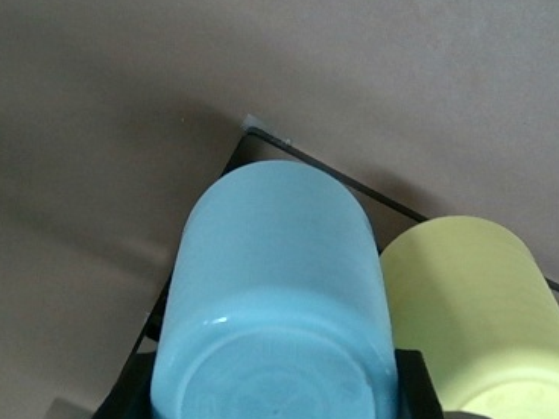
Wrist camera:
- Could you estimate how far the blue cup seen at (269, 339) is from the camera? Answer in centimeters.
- 13.1 cm.
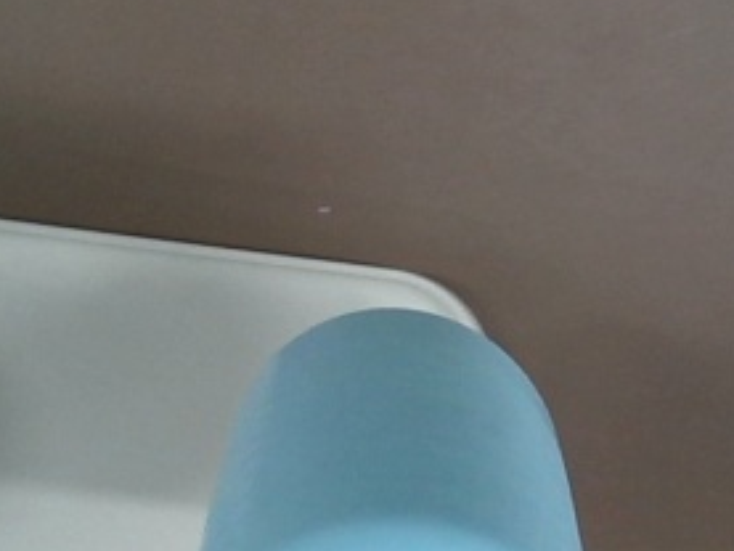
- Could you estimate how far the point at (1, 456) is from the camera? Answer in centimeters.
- 32.8 cm.
